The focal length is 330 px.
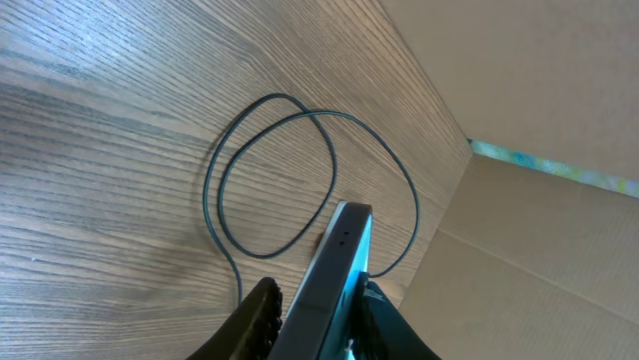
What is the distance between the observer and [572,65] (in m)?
0.377

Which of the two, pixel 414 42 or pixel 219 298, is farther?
pixel 414 42

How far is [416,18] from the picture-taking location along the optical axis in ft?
1.412

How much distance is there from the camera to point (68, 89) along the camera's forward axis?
0.241 metres

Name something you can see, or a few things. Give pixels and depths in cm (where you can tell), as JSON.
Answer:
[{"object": "black cable", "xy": [271, 170]}, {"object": "phone", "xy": [334, 270], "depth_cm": 7.6}, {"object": "cardboard wall", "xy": [539, 251], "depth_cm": 66.5}]

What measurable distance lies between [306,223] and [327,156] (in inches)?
4.00

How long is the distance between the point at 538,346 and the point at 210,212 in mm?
663

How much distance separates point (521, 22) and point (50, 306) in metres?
0.542

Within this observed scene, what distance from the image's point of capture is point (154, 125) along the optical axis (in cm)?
29.0

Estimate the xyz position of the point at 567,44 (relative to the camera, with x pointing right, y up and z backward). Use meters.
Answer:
(0.271, 0.149, -0.352)

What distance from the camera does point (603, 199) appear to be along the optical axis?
63.0 cm

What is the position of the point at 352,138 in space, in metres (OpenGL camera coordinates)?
(0.048, 0.062, -0.480)

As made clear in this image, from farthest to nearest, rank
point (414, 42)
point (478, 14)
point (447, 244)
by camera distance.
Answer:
point (447, 244), point (414, 42), point (478, 14)

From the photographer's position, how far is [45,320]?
28.0cm

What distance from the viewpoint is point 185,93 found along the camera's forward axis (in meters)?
0.299

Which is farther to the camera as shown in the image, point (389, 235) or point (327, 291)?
point (389, 235)

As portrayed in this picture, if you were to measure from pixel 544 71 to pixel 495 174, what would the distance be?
1.304ft

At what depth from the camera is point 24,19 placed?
21.5cm
